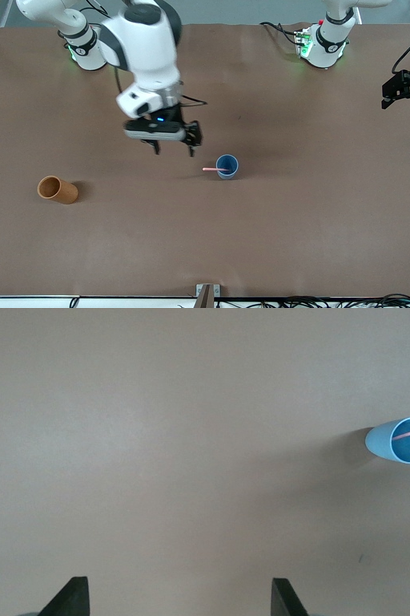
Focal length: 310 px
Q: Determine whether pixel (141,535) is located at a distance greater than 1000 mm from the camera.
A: no
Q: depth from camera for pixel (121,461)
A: The camera is 620 mm from pixel (121,461).
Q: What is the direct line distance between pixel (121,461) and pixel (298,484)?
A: The distance is about 359 mm.
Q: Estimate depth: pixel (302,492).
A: Roughly 629 mm from the viewpoint.
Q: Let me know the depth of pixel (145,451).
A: 619 mm from the camera.
